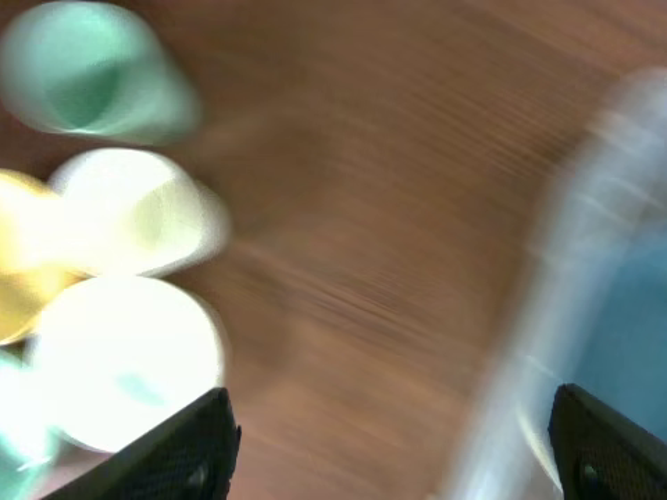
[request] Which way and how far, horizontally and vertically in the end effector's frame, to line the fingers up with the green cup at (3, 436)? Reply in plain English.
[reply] To center the green cup at (3, 436) on the tool axis, the gripper moves 306 millimetres to the left and 210 millimetres down.
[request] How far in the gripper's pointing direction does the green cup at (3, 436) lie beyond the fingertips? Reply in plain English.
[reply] Counting only the direction the gripper points, the green cup at (3, 436) is ahead of the jaw tips by 176 millimetres.
